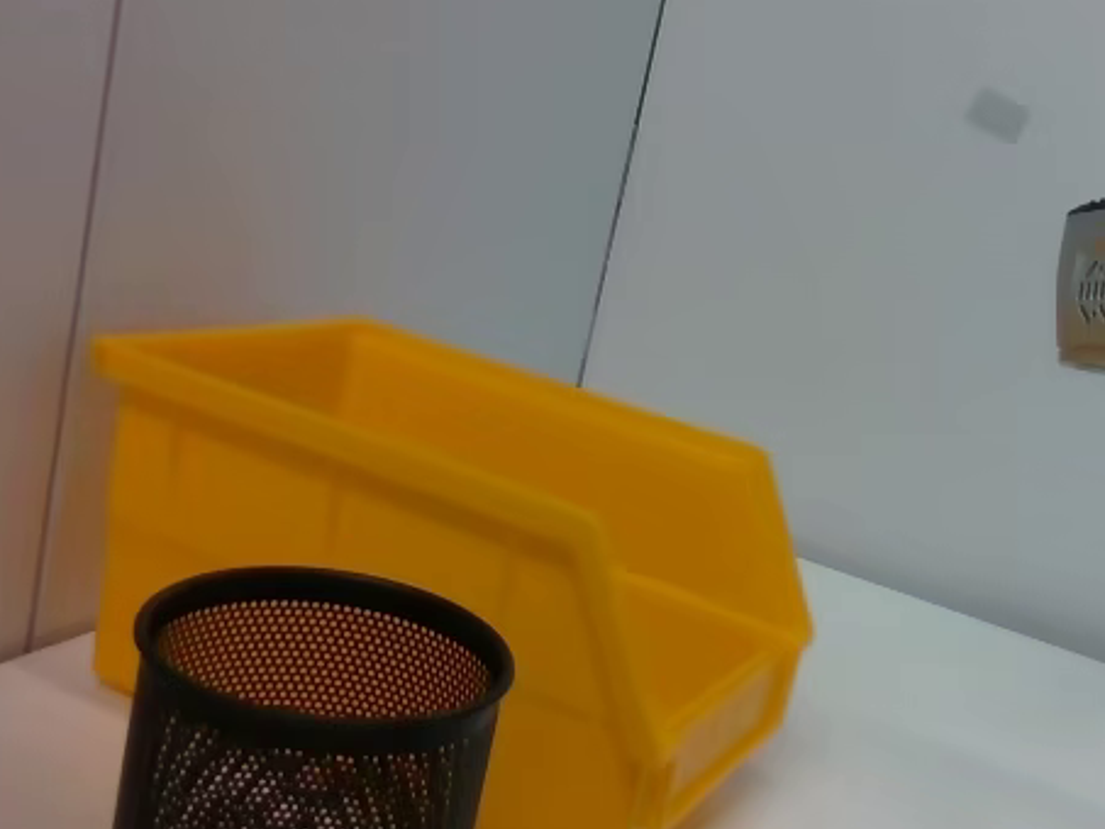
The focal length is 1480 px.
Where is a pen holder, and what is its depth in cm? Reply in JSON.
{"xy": [274, 649], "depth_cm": 36.5}
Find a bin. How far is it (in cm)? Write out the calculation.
Pixel: (274, 454)
Opposite edges: (110, 484), (784, 705)
Span in the image = sqrt((784 - 110)^2 + (705 - 484)^2) = 709 px
True span: about 23.5 cm
Depth = focal length * true span / span in the image = 1480 * 23.5 / 709 = 49.1 cm
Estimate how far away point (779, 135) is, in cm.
81.2
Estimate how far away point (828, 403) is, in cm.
82.7
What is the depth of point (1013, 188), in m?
0.78
